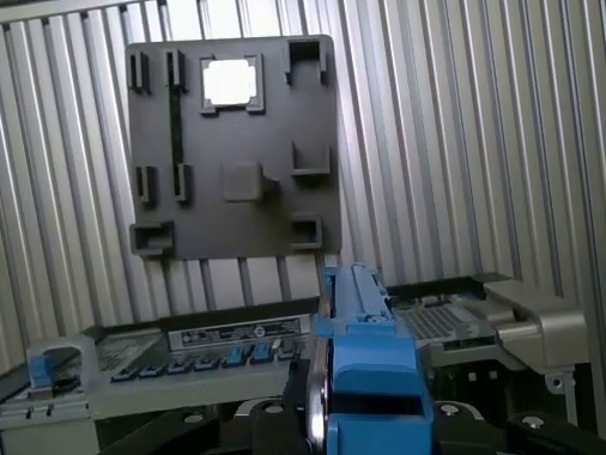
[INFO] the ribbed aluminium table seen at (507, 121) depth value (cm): 46.9
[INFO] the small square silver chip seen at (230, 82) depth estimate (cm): 45.8
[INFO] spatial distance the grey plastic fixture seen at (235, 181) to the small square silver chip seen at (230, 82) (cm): 16.2
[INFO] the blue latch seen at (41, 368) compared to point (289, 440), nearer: point (289, 440)
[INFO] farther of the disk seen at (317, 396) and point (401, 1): point (401, 1)
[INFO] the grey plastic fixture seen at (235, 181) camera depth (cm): 33.8
